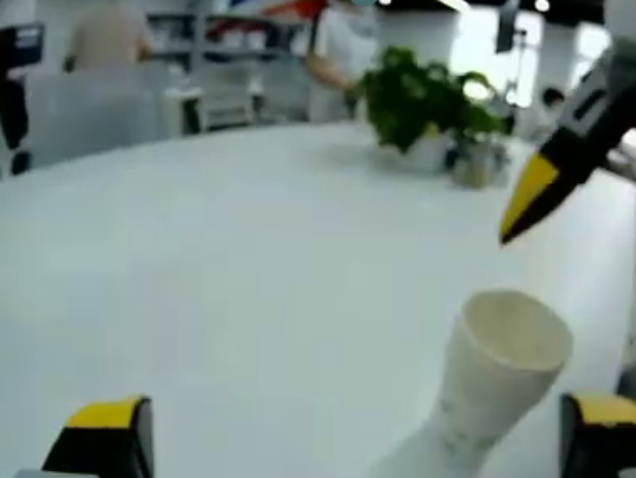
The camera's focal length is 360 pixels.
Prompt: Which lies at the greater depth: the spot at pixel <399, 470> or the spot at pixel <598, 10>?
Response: the spot at pixel <598, 10>

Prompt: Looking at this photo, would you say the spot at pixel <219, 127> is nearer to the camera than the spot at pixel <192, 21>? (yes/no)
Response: yes

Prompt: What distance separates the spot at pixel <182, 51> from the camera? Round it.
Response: 15 feet

